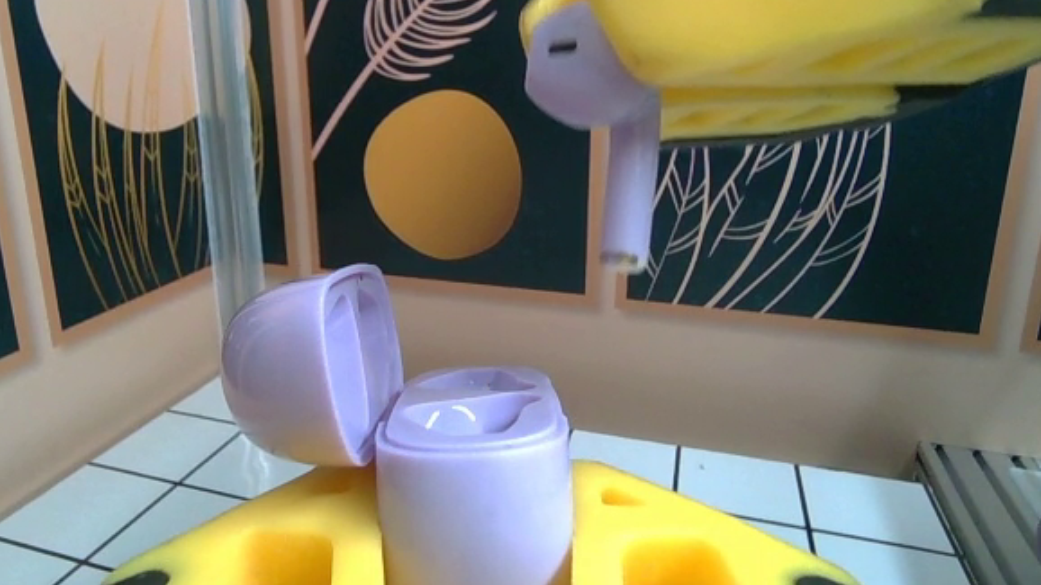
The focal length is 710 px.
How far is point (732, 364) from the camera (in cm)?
70.0
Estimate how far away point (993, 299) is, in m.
0.612
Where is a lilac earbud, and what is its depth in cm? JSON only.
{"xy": [593, 98], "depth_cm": 8.3}
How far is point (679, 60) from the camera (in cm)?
7.6
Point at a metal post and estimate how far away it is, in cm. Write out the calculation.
Location: (224, 71)
Opposite edges: (195, 73), (245, 69)
Span in pixels = √((245 − 195)² + (73 − 69)²) = 50 px
Actual span ≈ 5.4 cm
Distance = focal length × actual span / span in pixels = 710 × 5.4 / 50 = 76.7 cm
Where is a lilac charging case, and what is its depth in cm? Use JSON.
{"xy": [472, 494], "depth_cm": 6.9}
